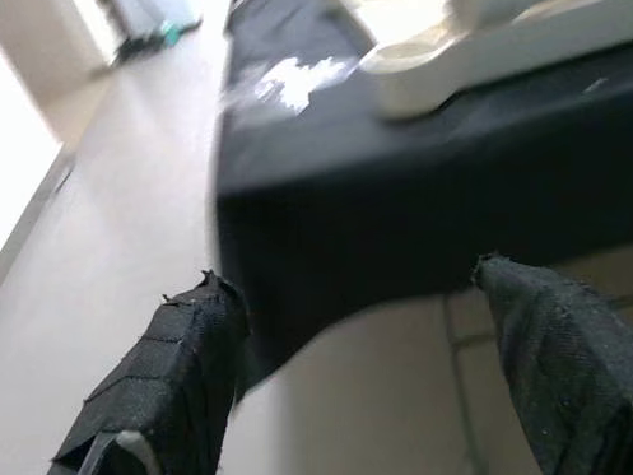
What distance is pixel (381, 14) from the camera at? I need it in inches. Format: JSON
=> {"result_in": 18.3}
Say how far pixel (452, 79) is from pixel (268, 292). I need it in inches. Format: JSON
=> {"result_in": 7.0}
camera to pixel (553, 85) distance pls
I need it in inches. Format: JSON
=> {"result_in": 12.2}
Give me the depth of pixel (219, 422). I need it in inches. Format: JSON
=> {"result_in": 3.5}
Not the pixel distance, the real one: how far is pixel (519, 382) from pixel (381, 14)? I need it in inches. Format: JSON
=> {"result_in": 17.3}
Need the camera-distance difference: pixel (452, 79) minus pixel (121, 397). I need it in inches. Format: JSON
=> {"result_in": 10.3}
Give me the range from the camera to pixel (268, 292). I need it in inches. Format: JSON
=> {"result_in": 11.6}
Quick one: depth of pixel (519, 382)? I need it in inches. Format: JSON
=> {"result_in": 3.4}
